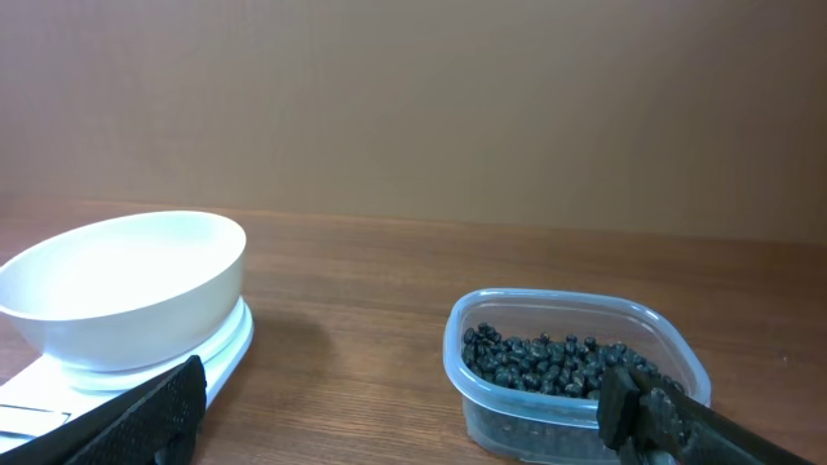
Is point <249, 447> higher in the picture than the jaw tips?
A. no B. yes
A. no

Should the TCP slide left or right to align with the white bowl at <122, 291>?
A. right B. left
B. left

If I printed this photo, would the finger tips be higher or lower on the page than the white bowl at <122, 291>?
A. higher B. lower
B. lower

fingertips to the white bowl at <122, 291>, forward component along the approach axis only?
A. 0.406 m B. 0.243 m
B. 0.243 m

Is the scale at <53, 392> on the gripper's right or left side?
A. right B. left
B. left

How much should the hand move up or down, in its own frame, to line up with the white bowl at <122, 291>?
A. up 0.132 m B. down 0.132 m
B. down 0.132 m

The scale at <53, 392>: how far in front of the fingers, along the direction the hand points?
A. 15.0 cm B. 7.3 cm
A. 15.0 cm

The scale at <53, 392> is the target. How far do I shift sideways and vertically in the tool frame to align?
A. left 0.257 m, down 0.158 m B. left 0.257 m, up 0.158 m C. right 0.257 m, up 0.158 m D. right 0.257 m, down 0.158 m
A. left 0.257 m, down 0.158 m

